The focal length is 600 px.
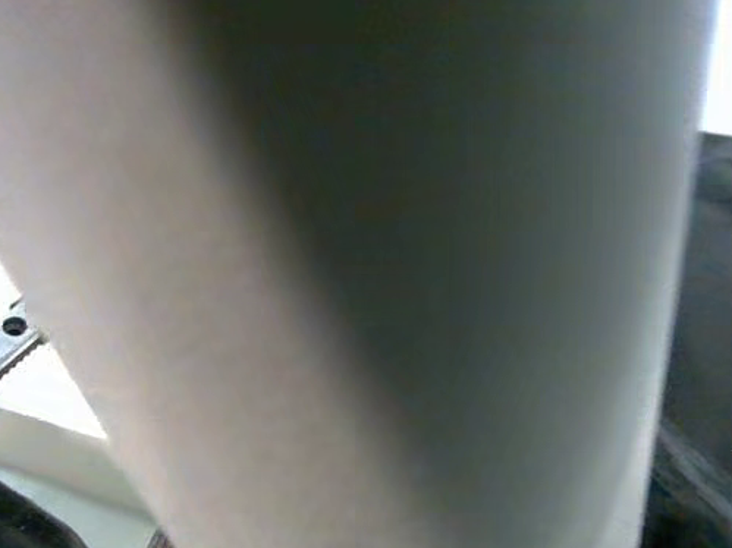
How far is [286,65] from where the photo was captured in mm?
40

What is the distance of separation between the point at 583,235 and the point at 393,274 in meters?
0.016

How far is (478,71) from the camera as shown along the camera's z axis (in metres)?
0.041

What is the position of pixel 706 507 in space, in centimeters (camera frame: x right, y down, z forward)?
(3.6, 2.5, 6.3)

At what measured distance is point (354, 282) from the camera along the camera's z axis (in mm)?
45

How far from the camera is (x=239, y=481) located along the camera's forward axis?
54mm

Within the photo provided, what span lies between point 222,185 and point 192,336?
0.013m

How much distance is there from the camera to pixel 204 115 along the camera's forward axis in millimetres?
42

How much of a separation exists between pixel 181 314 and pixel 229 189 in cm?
1.2

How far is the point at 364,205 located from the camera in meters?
0.043

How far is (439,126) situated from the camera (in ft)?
0.137

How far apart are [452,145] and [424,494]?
0.098ft

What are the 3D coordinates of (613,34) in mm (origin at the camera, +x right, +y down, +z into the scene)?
(18, -17, 43)

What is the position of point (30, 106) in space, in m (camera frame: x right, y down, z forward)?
(-0.026, -0.013, 0.045)

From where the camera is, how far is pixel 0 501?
0.472 feet

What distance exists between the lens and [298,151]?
42mm

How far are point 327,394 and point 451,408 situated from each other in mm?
10

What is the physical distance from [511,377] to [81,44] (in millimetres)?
41
